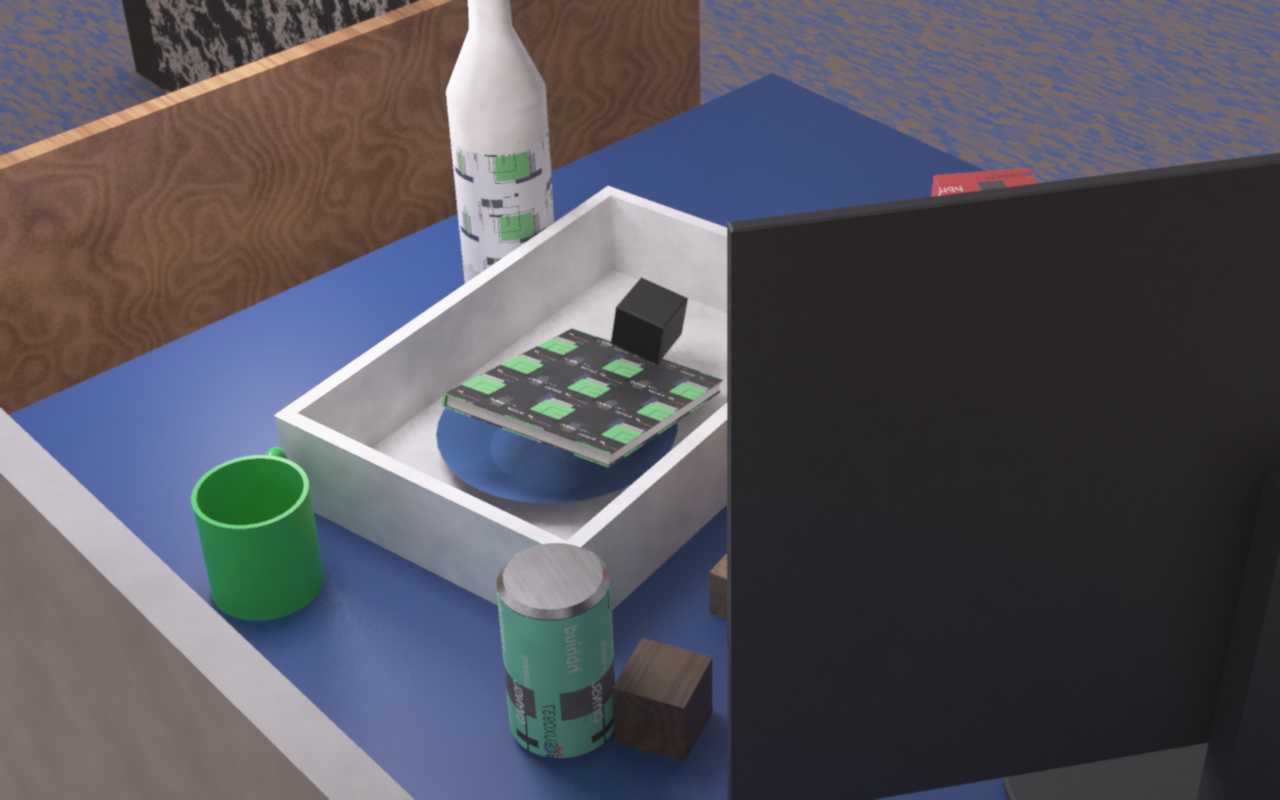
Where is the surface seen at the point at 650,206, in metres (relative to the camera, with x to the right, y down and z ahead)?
(0.008, -0.155, 1.532)

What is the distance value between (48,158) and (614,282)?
1.519ft

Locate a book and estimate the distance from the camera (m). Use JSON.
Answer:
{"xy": [584, 396], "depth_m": 1.347}

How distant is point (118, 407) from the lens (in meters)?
1.459

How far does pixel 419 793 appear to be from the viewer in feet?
3.725

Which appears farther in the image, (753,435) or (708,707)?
(708,707)

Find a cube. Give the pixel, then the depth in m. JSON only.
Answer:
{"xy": [663, 699], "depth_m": 1.128}

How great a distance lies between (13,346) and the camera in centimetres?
157.1

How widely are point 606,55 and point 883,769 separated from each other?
3.459ft

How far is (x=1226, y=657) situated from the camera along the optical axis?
989 mm

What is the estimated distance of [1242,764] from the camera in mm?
1000

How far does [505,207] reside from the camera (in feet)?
4.859

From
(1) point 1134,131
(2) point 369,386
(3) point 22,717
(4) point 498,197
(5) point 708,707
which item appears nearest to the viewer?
(3) point 22,717

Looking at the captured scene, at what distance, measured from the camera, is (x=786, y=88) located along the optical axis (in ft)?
6.080

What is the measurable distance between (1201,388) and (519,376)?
1.945 ft

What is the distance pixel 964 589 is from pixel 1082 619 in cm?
7.2

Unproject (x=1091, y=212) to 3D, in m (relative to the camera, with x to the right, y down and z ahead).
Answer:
(0.191, -0.079, 0.807)

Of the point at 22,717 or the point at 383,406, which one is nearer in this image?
the point at 22,717

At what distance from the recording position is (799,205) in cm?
167.4
